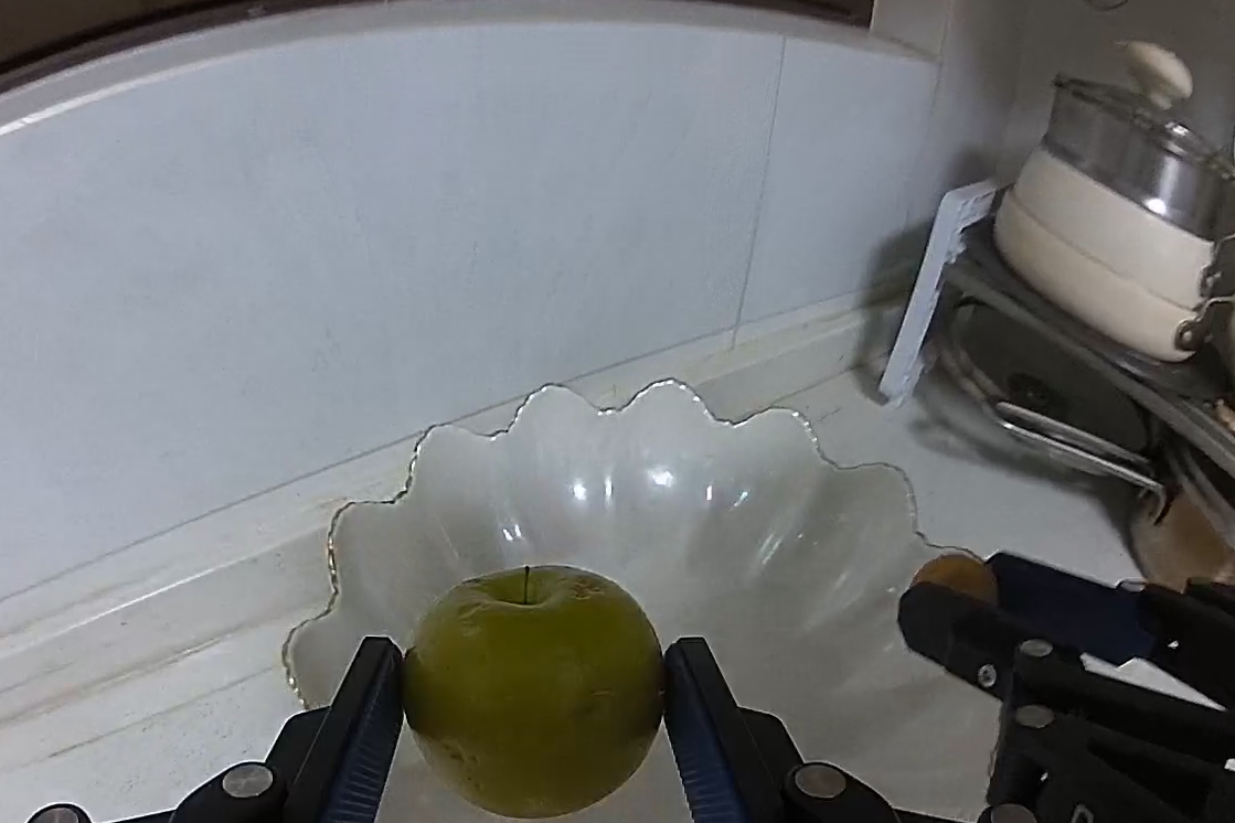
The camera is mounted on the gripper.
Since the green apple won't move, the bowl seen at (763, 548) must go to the left in the image to meet it.
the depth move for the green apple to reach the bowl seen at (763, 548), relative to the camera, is farther
